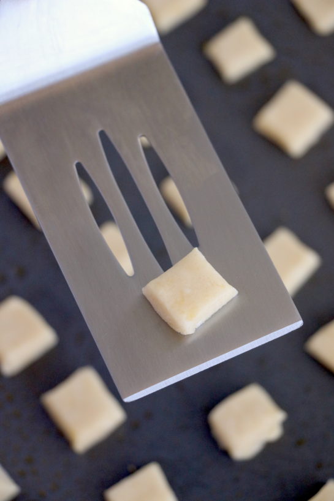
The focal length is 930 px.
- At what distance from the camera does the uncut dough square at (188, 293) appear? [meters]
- The camera is 0.347 m from the uncut dough square at (188, 293).
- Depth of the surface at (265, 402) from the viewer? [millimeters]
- 477 mm.
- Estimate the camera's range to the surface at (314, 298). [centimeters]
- Estimated at 49.8 cm.
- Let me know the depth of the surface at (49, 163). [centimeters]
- I'd say 35.0 cm.
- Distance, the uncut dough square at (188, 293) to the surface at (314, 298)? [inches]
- Around 6.6 in, point to point.
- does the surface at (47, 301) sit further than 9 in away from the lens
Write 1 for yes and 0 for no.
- 1
